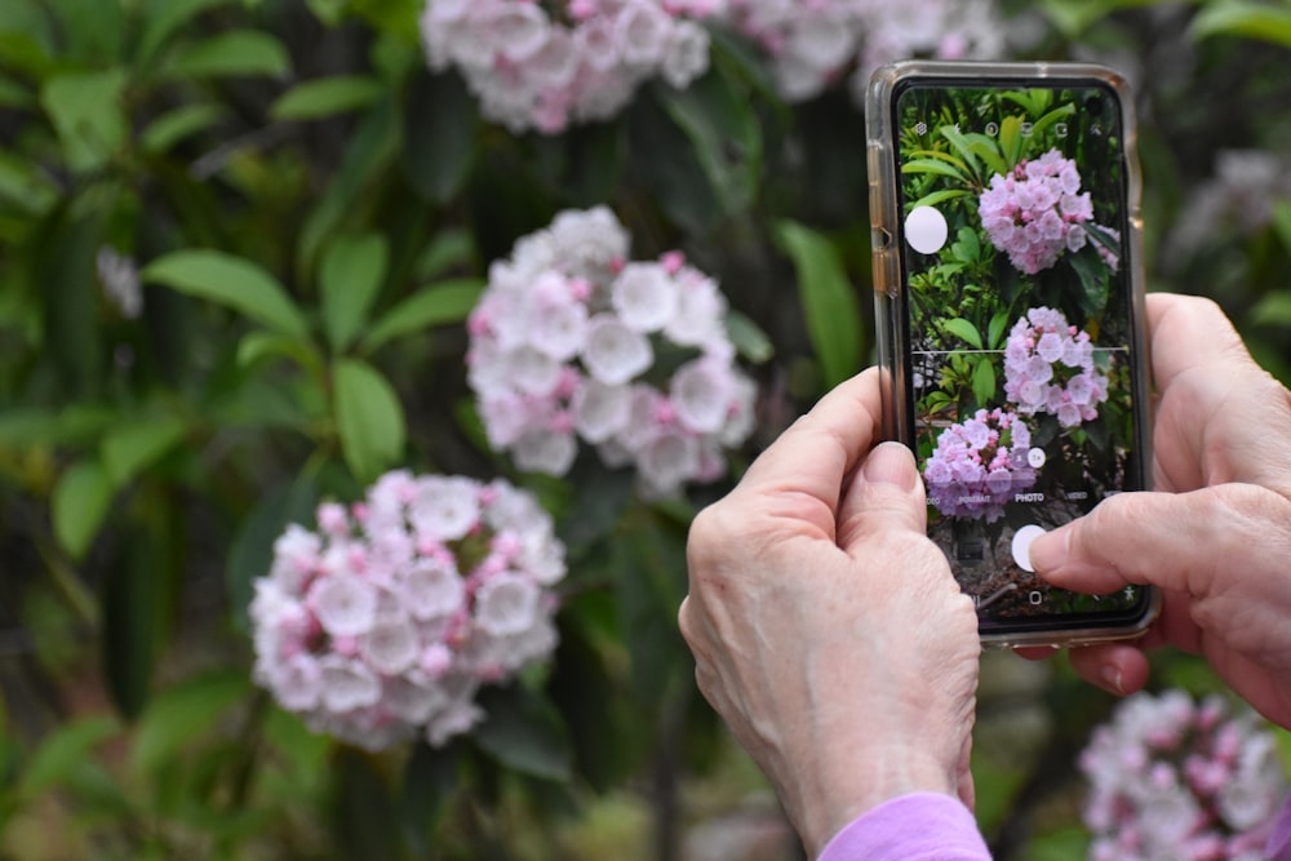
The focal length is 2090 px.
closer to camera (the smartphone vs the pink flower cluster at pixel (406, 606)):
the smartphone
viewer distance to the clear phone case:
0.537 m
distance between the pink flower cluster at pixel (406, 606) and the clear phone case at pixel (896, 288):
0.217 m
distance from camera to the surface at (1019, 78):
0.553 m
depth at the surface at (976, 403):
0.545 m
the surface at (1042, 143) depth (from camera):
0.556 m
